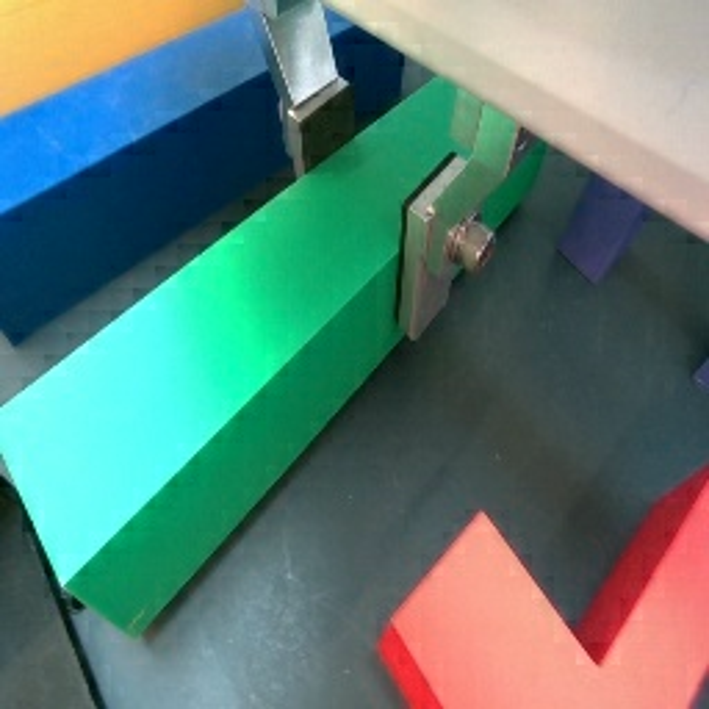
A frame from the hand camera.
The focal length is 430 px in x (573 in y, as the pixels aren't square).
If you measured from the camera, would the spot at (630,577) or the spot at (366,109) be closer?
[A] the spot at (366,109)
[B] the spot at (630,577)
B
Measure the spot at (164,173) to the spot at (630,577), straight line.
[A] 3.3in
[B] 6.9in
B
What's the z-distance of the spot at (524,643) from the camera?
[A] 7.9in
[B] 37.9in
[C] 17.3in
[D] 3.6in
D
How much distance separates the camera from the spot at (164,173)?
[A] 6.3in
[B] 21.6in
[C] 11.6in
A
Is the gap between the camera and the spot at (461,328) smaller than 4in?
[A] Yes
[B] No
B
How big is the depth gap between the spot at (131,164) and the spot at (225,533)?
1.1in.
